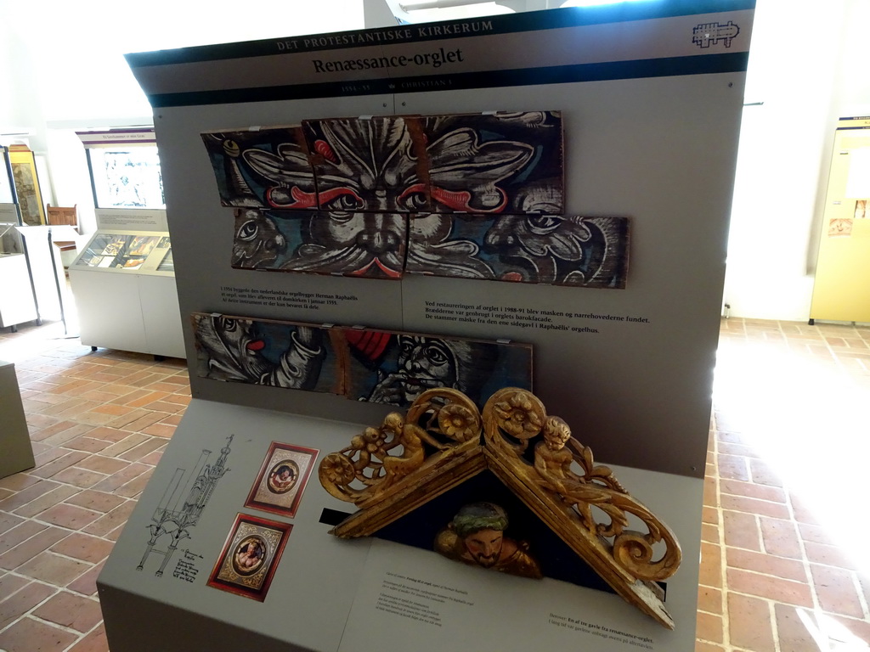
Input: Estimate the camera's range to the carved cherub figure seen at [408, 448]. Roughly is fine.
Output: 166 centimeters.
